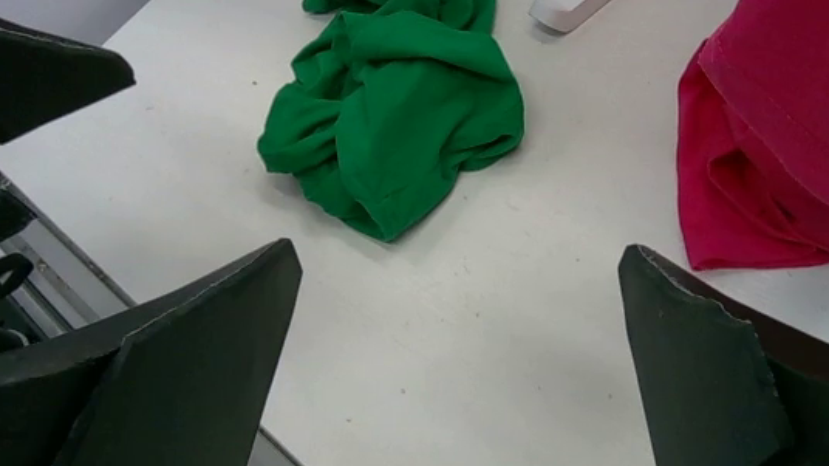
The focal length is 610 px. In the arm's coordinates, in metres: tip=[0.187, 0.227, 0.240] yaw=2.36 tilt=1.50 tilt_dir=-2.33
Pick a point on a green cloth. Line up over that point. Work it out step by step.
Green cloth: at (401, 101)
Going straight down, the gripper lands at: (589, 451)
Gap right in the picture ~ -0.093 m
Gap up in the picture ~ 0.206 m
Picture right, in the arm's axes = (cos(yaw), sin(yaw)) = (cos(2.36), sin(2.36)) = (-0.710, 0.704)
Picture up, in the arm's axes = (-sin(yaw), cos(yaw)) = (-0.704, -0.710)
Move = gap right * picture right + gap up * picture up = -0.093 * (-0.710, 0.704) + 0.206 * (-0.704, -0.710) = (-0.079, -0.212) m
Goal = tip + move = (0.187, 0.227) + (-0.079, -0.212) = (0.108, 0.015) m
Distance to move = sqrt((-0.079)**2 + (-0.212)**2) = 0.226 m
Lined up before the move (within 0.02 m)? 0.226 >= 0.02, so no
